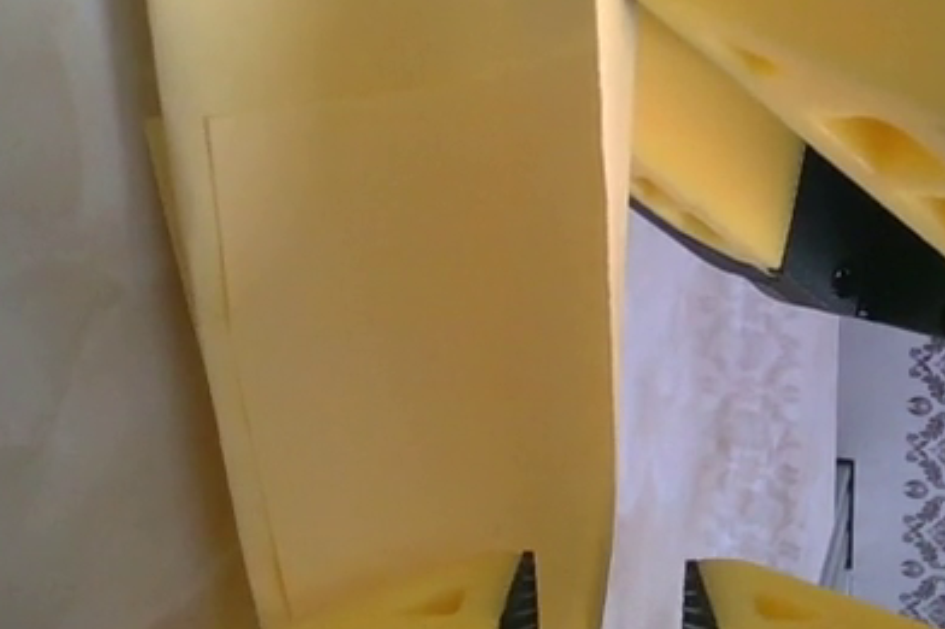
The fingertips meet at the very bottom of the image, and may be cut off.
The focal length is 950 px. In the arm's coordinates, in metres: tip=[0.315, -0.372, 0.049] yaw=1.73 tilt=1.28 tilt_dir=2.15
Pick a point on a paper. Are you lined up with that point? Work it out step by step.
Paper: pixel (379, 153)
Going straight down, the gripper lands at: (336, 561)
Error right in the image ~ -0.022 m (measured parallel to the ground, though from here the point appears right of the landing spot)
Error up in the image ~ 0.043 m
Image right, in the arm's axes = (cos(yaw), sin(yaw)) = (cos(1.73), sin(1.73)) = (-0.159, 0.987)
Image up, in the arm's axes = (-sin(yaw), cos(yaw)) = (-0.987, -0.159)
Move = error right * image right + error up * image up = -0.022 * (-0.159, 0.987) + 0.043 * (-0.987, -0.159) = (-0.039, -0.029) m
New position = tip + move = (0.315, -0.372) + (-0.039, -0.029) = (0.276, -0.401) m
Distance to move = sqrt((-0.039)**2 + (-0.029)**2) = 0.049 m
Lined up (within 0.02 m)? 0.049 >= 0.02, so no
